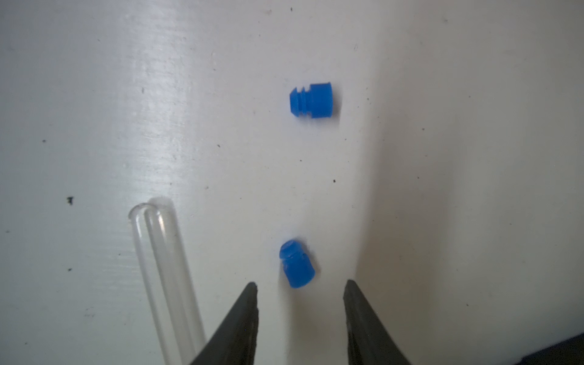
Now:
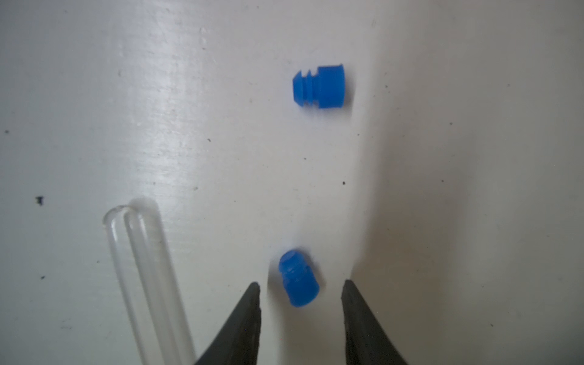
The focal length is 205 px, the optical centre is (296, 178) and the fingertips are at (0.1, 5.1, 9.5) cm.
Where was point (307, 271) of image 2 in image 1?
[304, 258]
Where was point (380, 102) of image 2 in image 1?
[363, 112]
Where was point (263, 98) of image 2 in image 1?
[265, 109]
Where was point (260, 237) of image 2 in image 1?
[263, 229]
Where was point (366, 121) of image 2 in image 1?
[352, 128]
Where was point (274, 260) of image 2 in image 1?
[275, 249]
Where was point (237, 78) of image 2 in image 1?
[242, 93]
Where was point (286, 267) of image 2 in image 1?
[286, 254]
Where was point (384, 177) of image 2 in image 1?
[369, 176]
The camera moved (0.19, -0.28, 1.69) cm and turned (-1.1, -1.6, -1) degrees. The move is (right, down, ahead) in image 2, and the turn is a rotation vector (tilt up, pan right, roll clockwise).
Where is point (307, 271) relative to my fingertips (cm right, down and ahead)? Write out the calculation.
Same point in image 1: (304, 258)
Lens distortion: small
With the camera's turn undone = (304, 258) rotated by (1.1, 1.6, 1) degrees = (308, 254)
Shift in y = 254 - 271 = -17 px
Pixels from centre = 254 - 178 = 76 px
Depth = (focal length * move down - pixels from centre * move ahead) / shift = (205 * (-0.28) - 76 * 1.69) / (-17) = (-57.4 - 128.44) / (-17) = -185.84 / (-17) = 10.9 cm
Right of the camera ≈ 0.6 cm
Down from the camera ≈ 4.6 cm
Offset = (right, down, depth) - fingertips = (0.6, 4.6, 10.9) - (0.1, 5.1, 9.5) = (0.5, -0.5, 1.4) cm
Between the fingers? maybe
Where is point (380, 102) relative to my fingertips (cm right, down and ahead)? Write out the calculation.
Same point in image 1: (363, 112)
Lens distortion: small
With the camera's turn undone = (363, 112) rotated by (1.1, 1.6, 1) degrees = (371, 108)
Shift in x = 371 - 380 = -9 px, too small to triangulate
Depth ≈ 10.1 cm
Right of the camera ≈ 4.1 cm
Down from the camera ≈ -3.5 cm
Offset = (right, down, depth) - fingertips = (4.1, -3.5, 10.1) - (0.1, 5.1, 9.5) = (4.0, -8.6, 0.6) cm
Between the fingers? no
